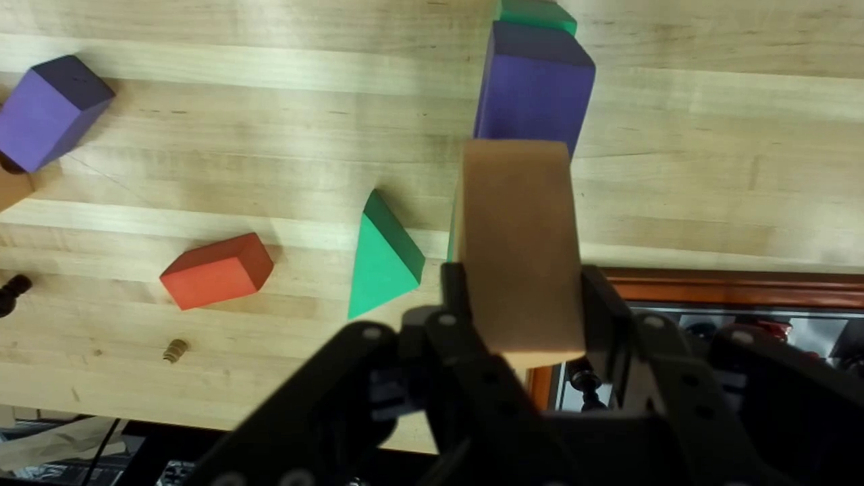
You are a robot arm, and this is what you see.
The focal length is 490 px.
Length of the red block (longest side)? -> I make the red block about 0.084 metres.
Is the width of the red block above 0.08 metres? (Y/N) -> N
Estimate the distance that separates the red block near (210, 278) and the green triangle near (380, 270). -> 0.137 metres
